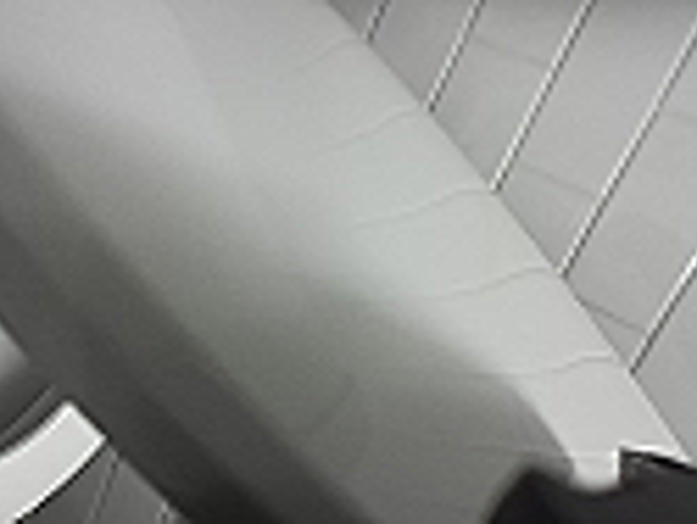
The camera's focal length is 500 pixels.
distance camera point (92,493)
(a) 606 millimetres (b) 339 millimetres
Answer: (a) 606 millimetres
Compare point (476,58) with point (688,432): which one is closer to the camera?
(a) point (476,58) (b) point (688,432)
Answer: (b) point (688,432)
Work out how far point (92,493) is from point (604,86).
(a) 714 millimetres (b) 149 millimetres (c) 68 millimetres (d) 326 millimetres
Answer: (a) 714 millimetres
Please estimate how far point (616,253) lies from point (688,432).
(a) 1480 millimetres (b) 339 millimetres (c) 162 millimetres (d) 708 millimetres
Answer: (c) 162 millimetres
